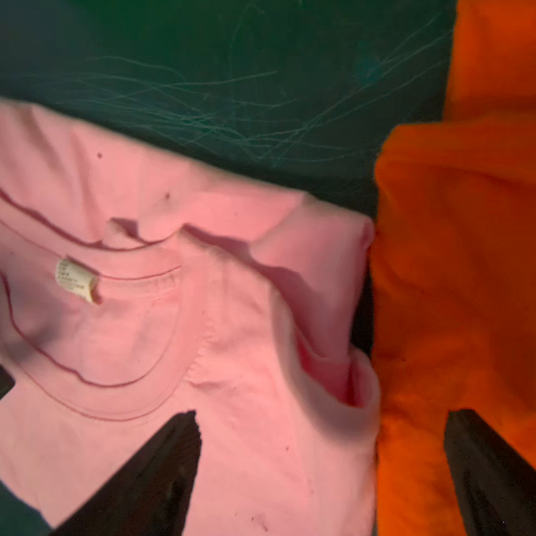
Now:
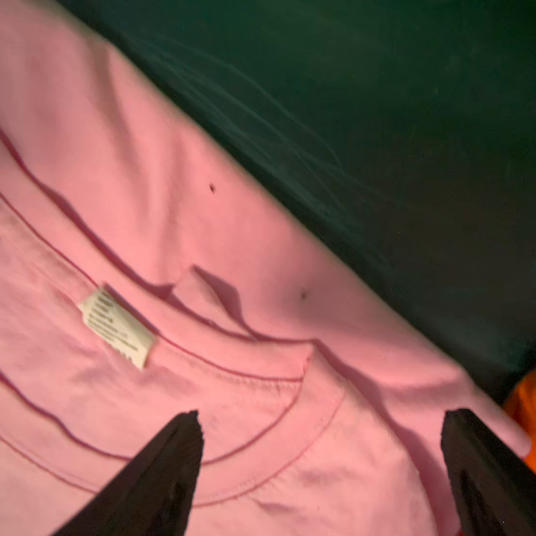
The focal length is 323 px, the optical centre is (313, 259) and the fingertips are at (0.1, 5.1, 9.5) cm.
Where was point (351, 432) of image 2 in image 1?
[226, 286]
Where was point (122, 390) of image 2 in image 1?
[92, 326]
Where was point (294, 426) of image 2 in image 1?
[190, 303]
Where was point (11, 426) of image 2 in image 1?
[53, 384]
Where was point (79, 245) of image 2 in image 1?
[48, 236]
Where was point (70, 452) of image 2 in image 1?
[85, 392]
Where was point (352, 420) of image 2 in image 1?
[221, 274]
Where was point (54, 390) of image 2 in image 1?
[66, 348]
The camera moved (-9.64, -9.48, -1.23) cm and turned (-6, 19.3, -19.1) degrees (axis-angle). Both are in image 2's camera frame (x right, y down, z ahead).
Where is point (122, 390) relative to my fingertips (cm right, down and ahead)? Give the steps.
Match in image 1: (92, 326)
Lens distortion: small
Without the rotation = (92, 326) rotated by (6, -19.3, 19.1) degrees = (-132, 183)
Shift in x = -132 - 122 = -254 px
Pixels from centre = -132 - 313 = -445 px
Depth = (focal length × move right - pixels from centre × move ahead) / shift = (323 × (-9.64) - (-445) × (-1.23)) / (-254) = (-3113.72 - 547.35) / (-254) = -3661.07 / (-254) = 14.4 cm
Right of the camera ≈ -8.5 cm
Down from the camera ≈ 5.4 cm
From the fingertips = (right, down, depth) - fingertips = (-8.5, 5.4, 14.4) - (0.1, 5.1, 9.5) = (-8.6, 0.3, 4.9) cm
Between the fingers? no
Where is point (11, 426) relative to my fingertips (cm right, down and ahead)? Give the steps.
Match in image 1: (53, 384)
Lens distortion: small
Without the rotation = (53, 384) rotated by (6, -19.3, 19.1) degrees = (-233, 242)
Shift in x = -233 - 11 = -244 px
Pixels from centre = -233 - 313 = -546 px
Depth = (focal length × move right - pixels from centre × move ahead) / shift = (323 × (-9.64) - (-546) × (-1.23)) / (-244) = (-3113.72 - 671.58) / (-244) = -3785.3 / (-244) = 15.5 cm
Right of the camera ≈ -14.5 cm
Down from the camera ≈ 7.5 cm
From the fingertips = (right, down, depth) - fingertips = (-14.5, 7.5, 15.5) - (0.1, 5.1, 9.5) = (-14.6, 2.4, 6.0) cm
Between the fingers? no
